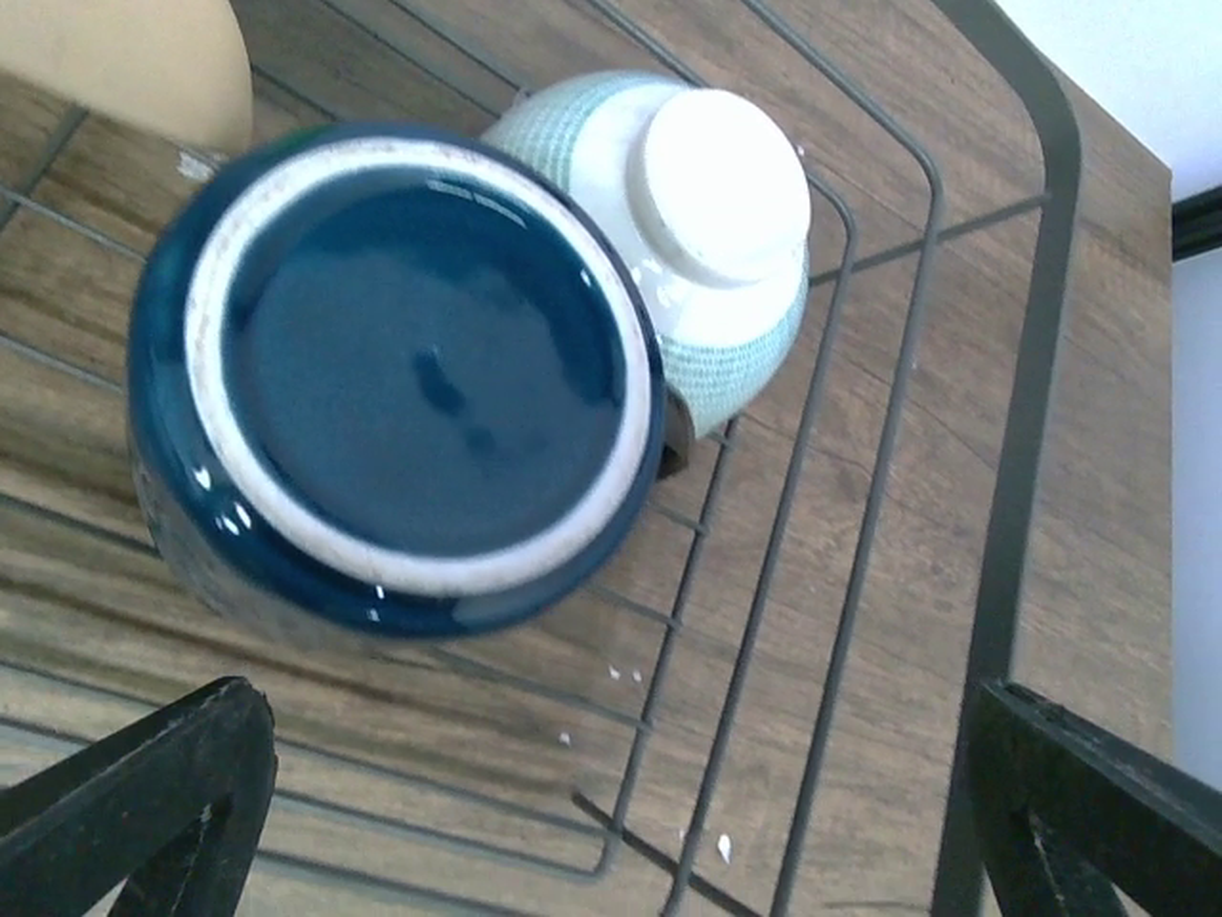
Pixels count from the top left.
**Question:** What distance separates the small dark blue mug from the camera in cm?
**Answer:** About 11 cm

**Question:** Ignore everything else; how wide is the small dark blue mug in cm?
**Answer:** About 8 cm

